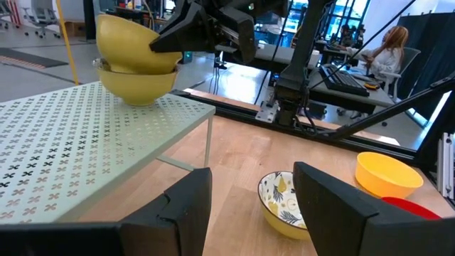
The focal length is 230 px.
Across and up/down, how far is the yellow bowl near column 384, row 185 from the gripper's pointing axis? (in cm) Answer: Right 28.4 cm / down 19.0 cm.
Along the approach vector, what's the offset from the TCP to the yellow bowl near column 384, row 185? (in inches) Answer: 10.9 in.
